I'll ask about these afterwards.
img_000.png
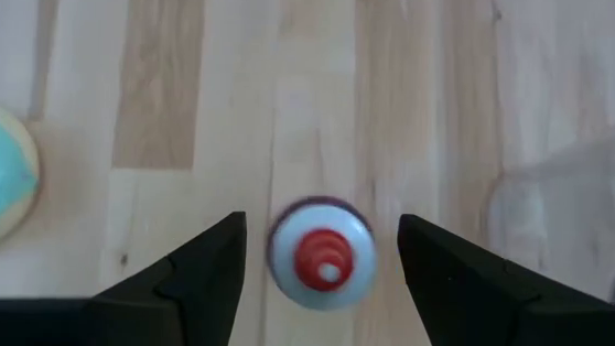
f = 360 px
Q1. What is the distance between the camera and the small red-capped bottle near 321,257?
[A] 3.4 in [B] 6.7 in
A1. A

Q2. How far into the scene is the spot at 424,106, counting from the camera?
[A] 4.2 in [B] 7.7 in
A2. B

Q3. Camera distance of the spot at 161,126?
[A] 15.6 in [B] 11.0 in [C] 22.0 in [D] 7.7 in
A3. D

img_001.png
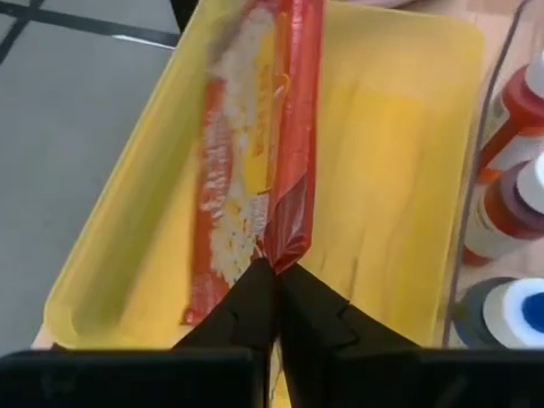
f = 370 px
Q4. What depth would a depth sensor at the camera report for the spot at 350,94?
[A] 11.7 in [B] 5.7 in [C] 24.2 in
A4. A

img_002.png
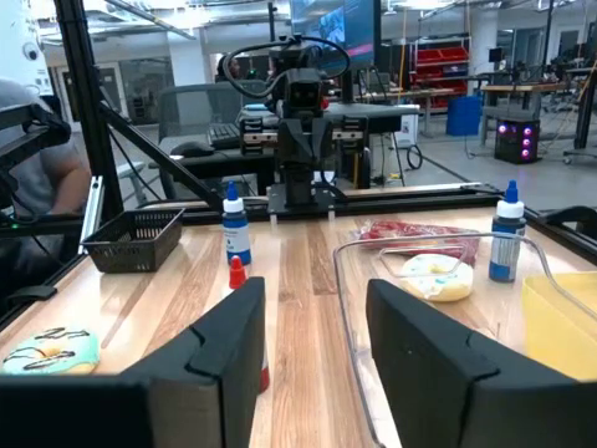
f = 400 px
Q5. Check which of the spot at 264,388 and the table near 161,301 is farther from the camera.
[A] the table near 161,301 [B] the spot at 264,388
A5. A

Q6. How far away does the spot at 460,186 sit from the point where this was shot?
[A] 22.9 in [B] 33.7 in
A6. B

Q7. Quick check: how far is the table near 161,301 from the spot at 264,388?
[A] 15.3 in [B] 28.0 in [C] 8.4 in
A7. C

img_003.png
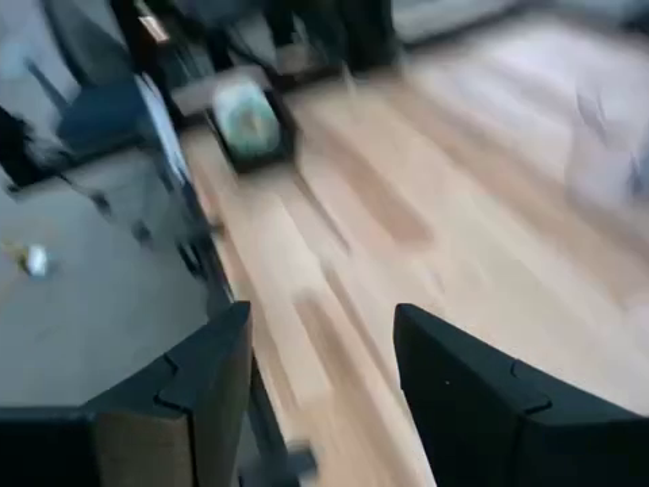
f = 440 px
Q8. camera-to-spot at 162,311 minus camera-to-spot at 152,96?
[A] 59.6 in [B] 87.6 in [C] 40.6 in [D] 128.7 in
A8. C

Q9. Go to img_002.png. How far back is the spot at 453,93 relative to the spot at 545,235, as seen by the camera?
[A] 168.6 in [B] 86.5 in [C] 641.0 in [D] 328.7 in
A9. A

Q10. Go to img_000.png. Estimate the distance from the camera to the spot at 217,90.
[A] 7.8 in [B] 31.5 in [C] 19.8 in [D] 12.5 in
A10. A

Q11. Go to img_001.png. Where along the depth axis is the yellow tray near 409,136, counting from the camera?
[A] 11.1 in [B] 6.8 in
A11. A

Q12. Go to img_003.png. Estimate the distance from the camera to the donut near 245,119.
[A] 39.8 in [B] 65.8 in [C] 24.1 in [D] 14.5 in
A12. C

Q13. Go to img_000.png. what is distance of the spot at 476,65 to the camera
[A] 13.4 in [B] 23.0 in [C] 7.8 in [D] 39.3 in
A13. C

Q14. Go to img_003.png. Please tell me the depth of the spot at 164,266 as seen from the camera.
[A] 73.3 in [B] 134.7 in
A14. A

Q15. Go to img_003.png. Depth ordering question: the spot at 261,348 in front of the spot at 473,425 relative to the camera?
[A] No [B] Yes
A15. A

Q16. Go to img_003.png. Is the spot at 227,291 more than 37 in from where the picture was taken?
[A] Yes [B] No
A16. B

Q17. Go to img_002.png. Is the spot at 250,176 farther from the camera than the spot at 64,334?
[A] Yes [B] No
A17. A

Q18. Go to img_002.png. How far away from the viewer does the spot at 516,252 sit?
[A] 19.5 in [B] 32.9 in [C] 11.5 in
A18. A

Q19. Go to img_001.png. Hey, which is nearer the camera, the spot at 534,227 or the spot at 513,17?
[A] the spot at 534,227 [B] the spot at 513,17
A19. A

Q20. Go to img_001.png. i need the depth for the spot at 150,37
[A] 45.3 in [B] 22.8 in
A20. A

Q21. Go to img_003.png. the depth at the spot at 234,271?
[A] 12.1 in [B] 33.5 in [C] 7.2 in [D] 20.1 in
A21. D

